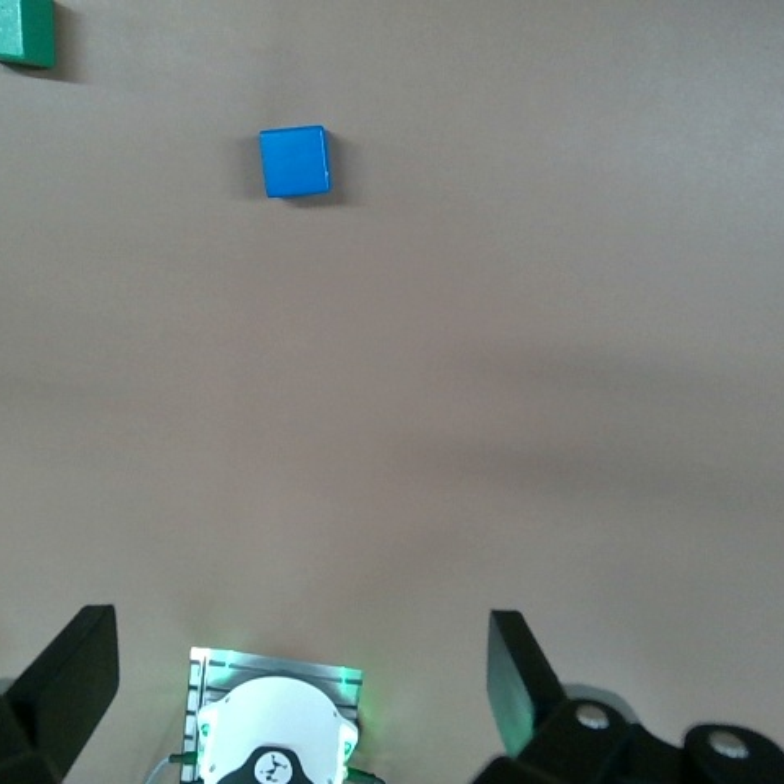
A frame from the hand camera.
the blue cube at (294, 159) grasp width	4.9 cm
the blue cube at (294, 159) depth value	48.5 cm
